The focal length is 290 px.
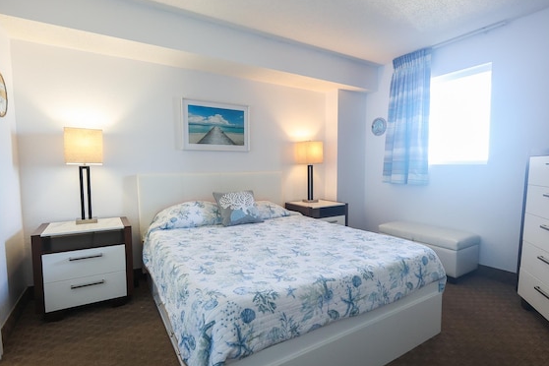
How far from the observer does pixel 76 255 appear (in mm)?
2321

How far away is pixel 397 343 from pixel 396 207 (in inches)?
97.1

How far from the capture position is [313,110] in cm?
415

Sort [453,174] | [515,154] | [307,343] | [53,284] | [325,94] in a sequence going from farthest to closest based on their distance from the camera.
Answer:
[325,94] > [453,174] > [515,154] > [53,284] > [307,343]

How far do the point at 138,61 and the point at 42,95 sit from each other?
866 millimetres

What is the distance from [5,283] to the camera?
2178mm

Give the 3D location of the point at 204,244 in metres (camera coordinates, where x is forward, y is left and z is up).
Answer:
(2.17, 0.51, -0.45)

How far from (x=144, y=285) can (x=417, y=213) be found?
3.25 m

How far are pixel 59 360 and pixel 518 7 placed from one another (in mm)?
4373

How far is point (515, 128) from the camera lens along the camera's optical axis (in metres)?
2.76

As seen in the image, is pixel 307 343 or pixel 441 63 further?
pixel 441 63

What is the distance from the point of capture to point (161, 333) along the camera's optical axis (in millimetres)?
2085

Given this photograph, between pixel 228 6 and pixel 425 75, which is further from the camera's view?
pixel 425 75

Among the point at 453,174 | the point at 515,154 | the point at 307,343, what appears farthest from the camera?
the point at 453,174

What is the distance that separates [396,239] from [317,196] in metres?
2.12

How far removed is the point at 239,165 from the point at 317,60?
5.15 ft

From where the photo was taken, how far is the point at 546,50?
8.38ft

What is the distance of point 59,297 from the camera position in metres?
2.27

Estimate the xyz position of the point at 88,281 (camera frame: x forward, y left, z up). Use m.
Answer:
(2.36, 1.45, -0.78)

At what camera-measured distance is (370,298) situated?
5.13 feet

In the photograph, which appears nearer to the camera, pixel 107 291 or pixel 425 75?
pixel 107 291

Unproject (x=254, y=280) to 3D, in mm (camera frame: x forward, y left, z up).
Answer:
(1444, 97, -483)

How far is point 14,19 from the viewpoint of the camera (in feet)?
7.42
